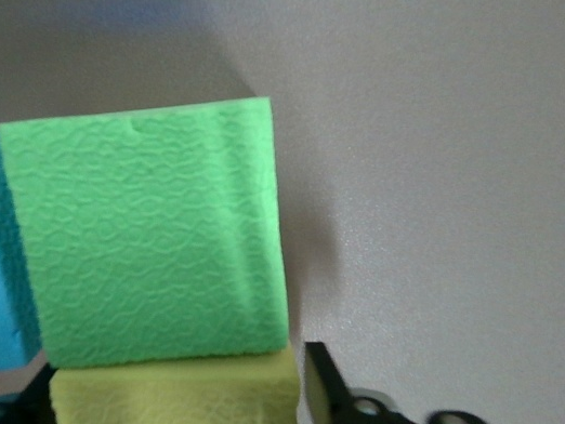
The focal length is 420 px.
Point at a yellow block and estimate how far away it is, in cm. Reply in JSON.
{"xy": [208, 407], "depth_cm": 9.9}
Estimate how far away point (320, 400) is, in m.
0.123
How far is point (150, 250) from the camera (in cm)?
9.4
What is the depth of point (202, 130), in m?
0.088
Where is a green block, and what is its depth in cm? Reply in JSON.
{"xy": [147, 209], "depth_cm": 9.3}
